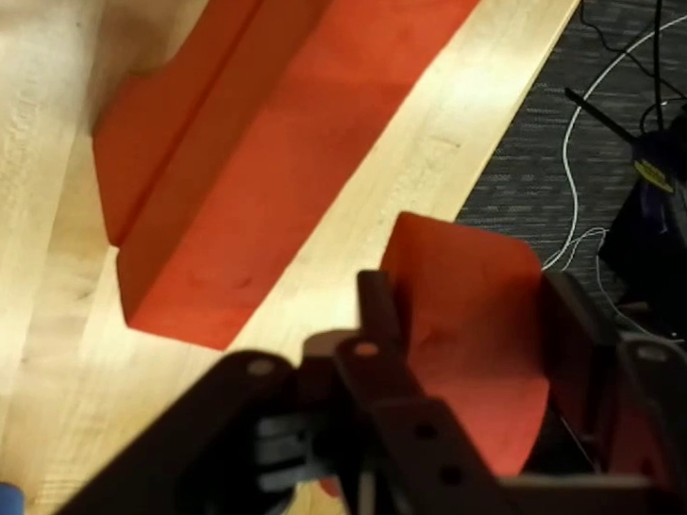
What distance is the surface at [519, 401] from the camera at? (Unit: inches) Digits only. 6.2
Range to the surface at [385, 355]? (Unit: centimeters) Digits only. 12.4
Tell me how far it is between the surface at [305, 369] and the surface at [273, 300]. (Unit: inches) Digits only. 9.9
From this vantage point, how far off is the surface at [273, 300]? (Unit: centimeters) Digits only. 37.7
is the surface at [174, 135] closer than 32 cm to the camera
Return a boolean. True
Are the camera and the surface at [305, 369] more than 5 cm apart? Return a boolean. True
